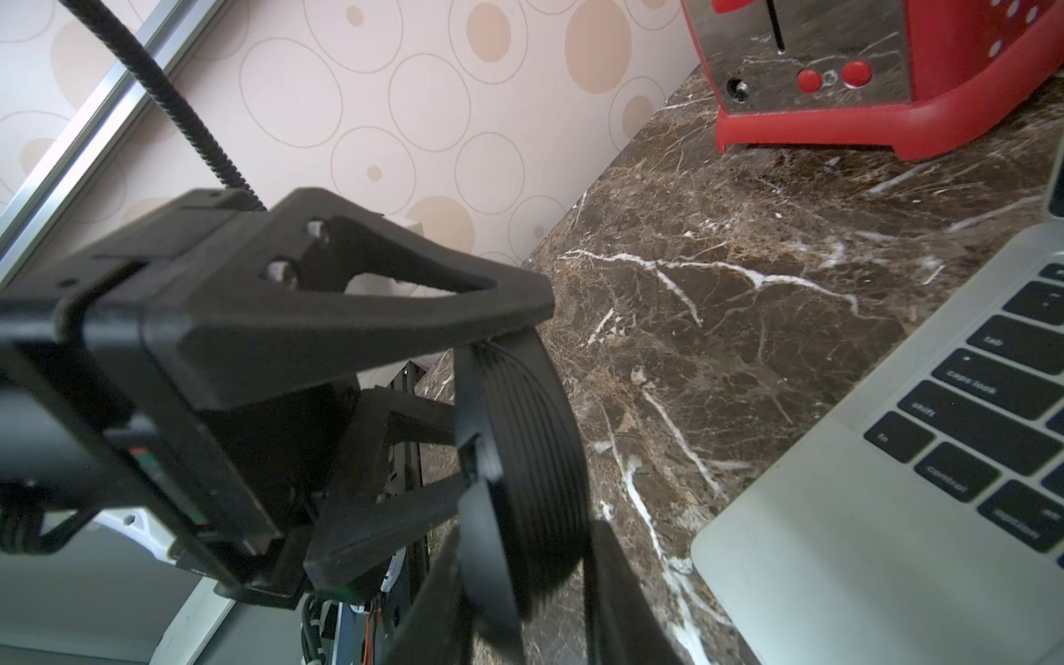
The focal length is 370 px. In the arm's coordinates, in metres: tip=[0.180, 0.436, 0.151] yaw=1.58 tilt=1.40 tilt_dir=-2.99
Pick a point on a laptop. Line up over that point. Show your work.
Laptop: at (863, 547)
Spot straight below the gripper: (728, 657)
Offset right in the picture ≈ 0.066 m
Offset up in the picture ≈ 0.022 m
Picture right, in the arm's axes = (cos(yaw), sin(yaw)) = (cos(1.58), sin(1.58)) = (-0.009, 1.000)
Picture up, in the arm's axes = (-sin(yaw), cos(yaw)) = (-1.000, -0.009)
Move = offset right × picture right + offset up × picture up = 0.066 × (-0.009, 1.000) + 0.022 × (-1.000, -0.009) = (-0.023, 0.066) m
New position = tip + move = (0.180, 0.436) + (-0.023, 0.066) = (0.157, 0.502) m
Length of the move = √((-0.023)² + 0.066²) = 0.070 m
Lined up to begin with (within 0.02 m)? 0.070 ≥ 0.02, so no
